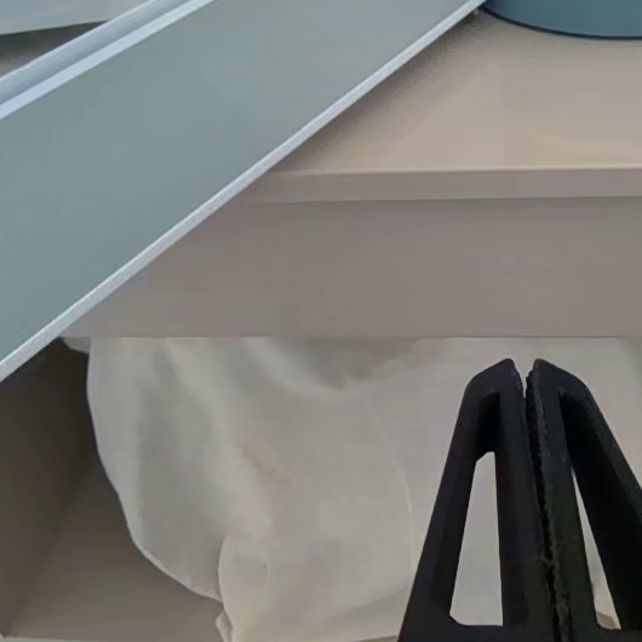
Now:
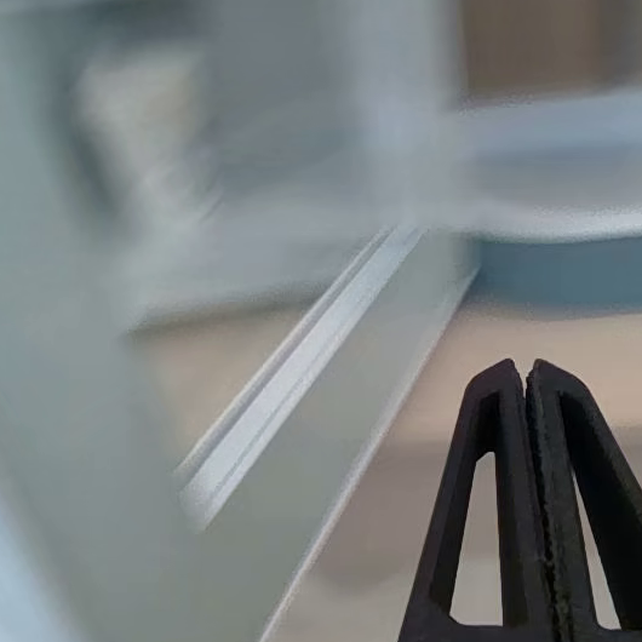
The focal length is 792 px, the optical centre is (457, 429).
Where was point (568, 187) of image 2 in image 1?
out of view
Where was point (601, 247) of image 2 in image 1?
out of view
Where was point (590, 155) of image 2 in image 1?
out of view
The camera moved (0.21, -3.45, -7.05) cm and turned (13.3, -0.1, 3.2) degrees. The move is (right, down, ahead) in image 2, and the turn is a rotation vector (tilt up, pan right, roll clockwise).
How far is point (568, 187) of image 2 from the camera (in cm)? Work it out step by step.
In image 1: out of view, so can't triangulate
Depth ≈ 69.0 cm
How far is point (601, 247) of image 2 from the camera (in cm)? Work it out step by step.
In image 1: out of view, so can't triangulate
Depth ≈ 48.8 cm
